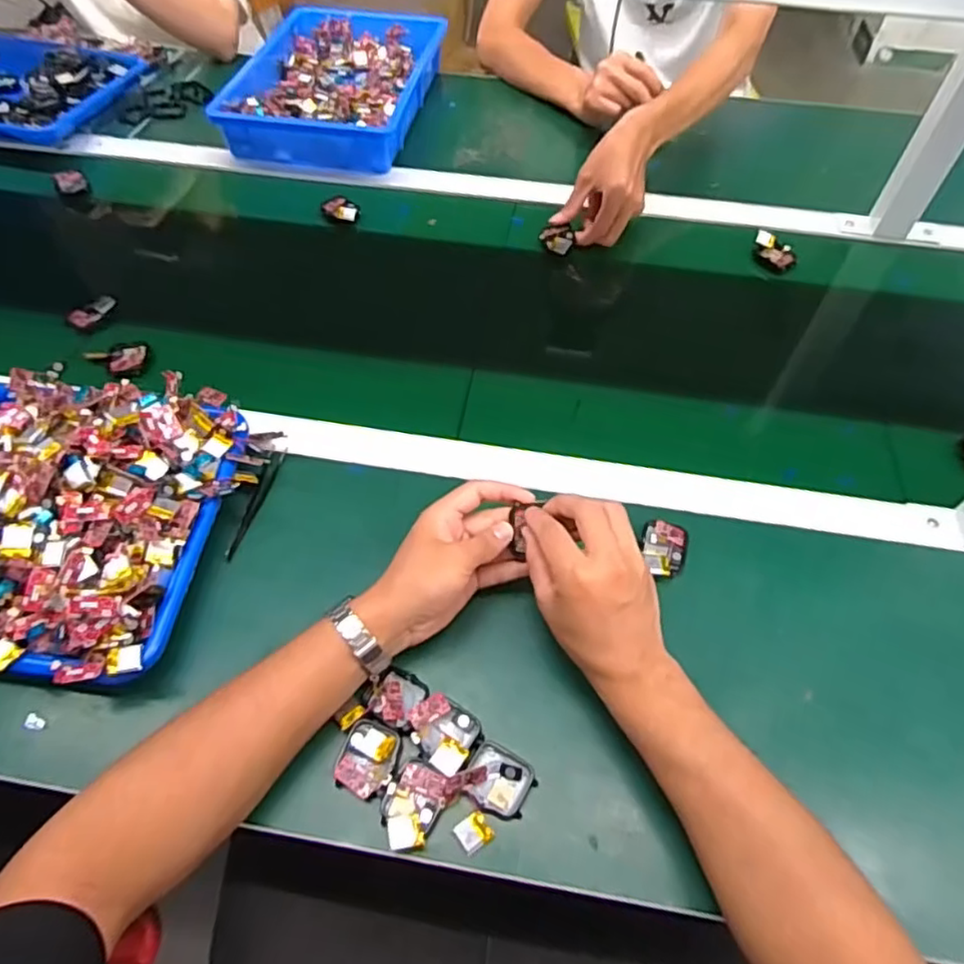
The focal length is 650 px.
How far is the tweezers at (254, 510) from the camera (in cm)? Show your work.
Opposite edges: (279, 451), (227, 561)
True span across the line of sight ≈ 10.7 cm
Apparent span = √((279 − 227)² + (561 − 451)²) = 122 px
Distance from the camera = focal length × true span / apparent span = 650 × 10.7 / 122 = 57.0 cm
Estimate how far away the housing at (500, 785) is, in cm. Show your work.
Opposite edges: (468, 764), (528, 794)
True span across the line of sight ≈ 4.6 cm
Apparent span = √((528 − 468)² + (794 − 764)²) = 67 px
Distance from the camera = focal length × true span / apparent span = 650 × 4.6 / 67 = 44.6 cm
